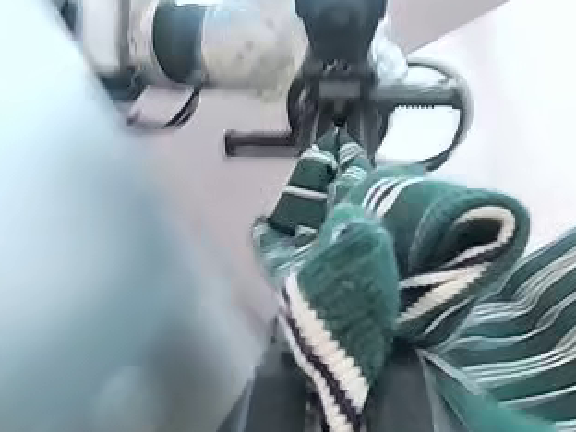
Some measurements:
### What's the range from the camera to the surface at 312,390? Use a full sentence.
Seen from the camera, the surface at 312,390 lies at a depth of 6.6 cm.

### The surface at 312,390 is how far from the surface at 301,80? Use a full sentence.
The segment joining the surface at 301,80 and the surface at 312,390 has a length of 30.8 cm.

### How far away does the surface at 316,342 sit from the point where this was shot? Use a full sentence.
The surface at 316,342 lies at roughly 6.8 cm from the camera.

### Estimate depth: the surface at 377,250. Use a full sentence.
From the lens, the surface at 377,250 is about 7.1 cm away.

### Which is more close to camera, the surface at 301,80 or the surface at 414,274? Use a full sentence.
In the comparison between the surface at 301,80 and the surface at 414,274, the closer to the camera is the surface at 414,274.

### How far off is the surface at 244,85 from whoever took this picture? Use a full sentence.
The range from the camera to the surface at 244,85 is 45.5 cm.

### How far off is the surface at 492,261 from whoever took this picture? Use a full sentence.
The z-distance from the camera to the surface at 492,261 is 7.8 cm.

